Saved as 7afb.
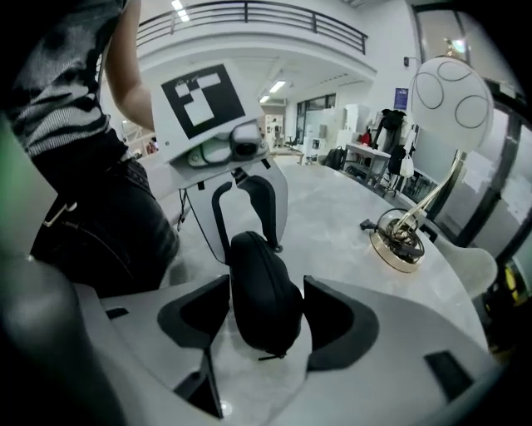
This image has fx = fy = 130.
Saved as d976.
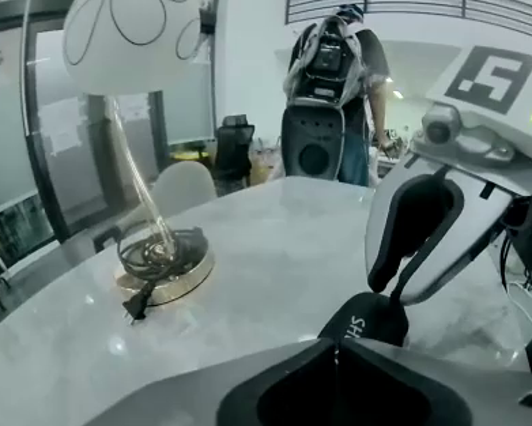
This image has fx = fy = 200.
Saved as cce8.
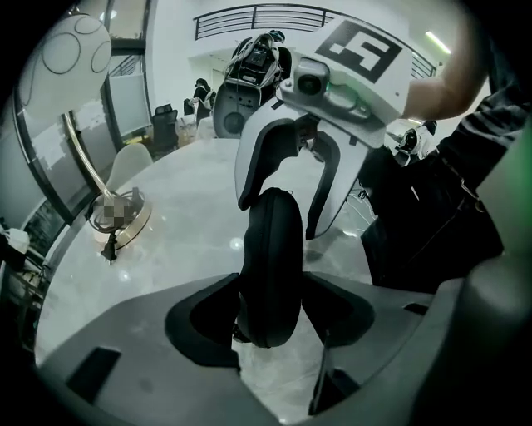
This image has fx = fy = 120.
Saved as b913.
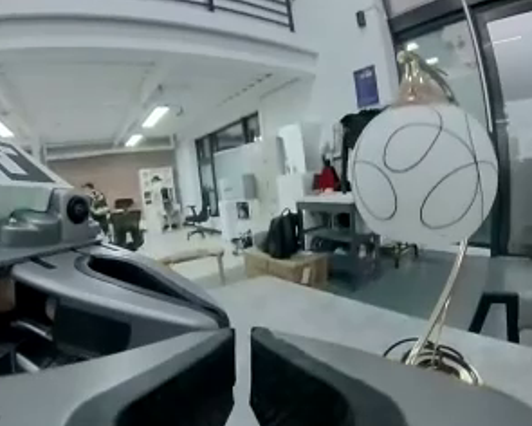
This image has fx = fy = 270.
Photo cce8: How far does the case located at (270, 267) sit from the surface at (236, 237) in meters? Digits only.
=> 0.121
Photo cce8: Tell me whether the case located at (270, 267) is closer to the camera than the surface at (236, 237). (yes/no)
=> yes
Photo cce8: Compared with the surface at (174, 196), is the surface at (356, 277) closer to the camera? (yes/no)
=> yes
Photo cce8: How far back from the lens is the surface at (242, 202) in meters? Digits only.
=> 0.112
